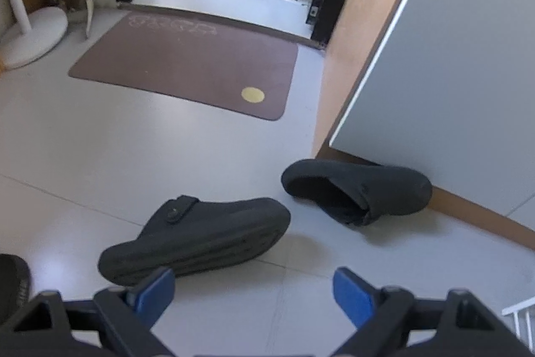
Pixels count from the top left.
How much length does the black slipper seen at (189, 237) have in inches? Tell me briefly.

It's 10.4in long.

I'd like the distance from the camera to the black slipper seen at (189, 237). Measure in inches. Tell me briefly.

Maybe 15.6in.

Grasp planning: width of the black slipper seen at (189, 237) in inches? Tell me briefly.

I'd put it at 4.4in.

